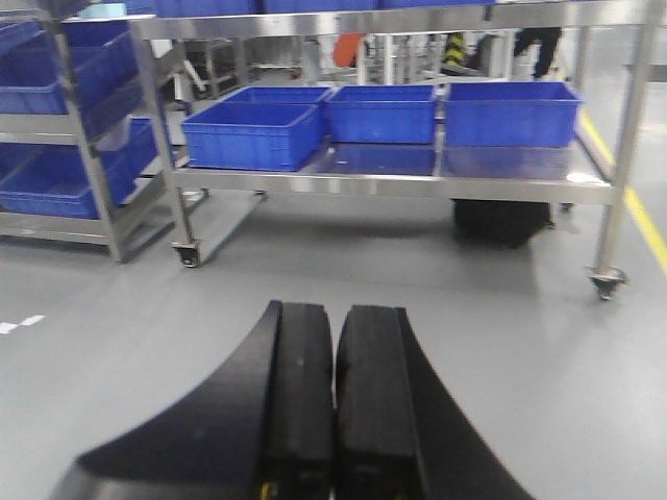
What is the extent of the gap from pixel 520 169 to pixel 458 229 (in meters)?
0.501

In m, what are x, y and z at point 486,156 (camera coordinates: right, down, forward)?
(0.526, -0.235, 1.750)

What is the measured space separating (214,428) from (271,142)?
1.768 meters

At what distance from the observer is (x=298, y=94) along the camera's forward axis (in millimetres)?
2270

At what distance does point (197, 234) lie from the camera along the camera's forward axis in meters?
2.256

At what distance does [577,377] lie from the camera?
1321 millimetres

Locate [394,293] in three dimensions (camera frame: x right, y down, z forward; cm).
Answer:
(21.6, 22.2, 171.6)

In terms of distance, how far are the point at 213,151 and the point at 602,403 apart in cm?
143.0

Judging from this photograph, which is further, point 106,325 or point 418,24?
point 106,325

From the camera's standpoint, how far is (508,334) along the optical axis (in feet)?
4.874

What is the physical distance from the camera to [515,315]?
5.127 feet

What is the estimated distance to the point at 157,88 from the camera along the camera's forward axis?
174.5cm

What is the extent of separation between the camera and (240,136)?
1829 mm

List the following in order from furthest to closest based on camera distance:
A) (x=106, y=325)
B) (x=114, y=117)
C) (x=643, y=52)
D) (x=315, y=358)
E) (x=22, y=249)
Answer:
(x=22, y=249) > (x=114, y=117) > (x=106, y=325) > (x=643, y=52) > (x=315, y=358)

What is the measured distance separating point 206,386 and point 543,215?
6.692 feet

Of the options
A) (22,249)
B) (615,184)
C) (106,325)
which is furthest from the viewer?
(22,249)

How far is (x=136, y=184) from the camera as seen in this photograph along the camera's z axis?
7.433ft

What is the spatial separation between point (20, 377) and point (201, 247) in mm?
817

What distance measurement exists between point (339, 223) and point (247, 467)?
216.0 centimetres

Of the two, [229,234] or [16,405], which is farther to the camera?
[229,234]

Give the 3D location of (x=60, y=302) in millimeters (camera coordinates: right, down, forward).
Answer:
(-960, 272, 1845)

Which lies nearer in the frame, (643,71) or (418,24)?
(643,71)

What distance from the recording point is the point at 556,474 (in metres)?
1.084
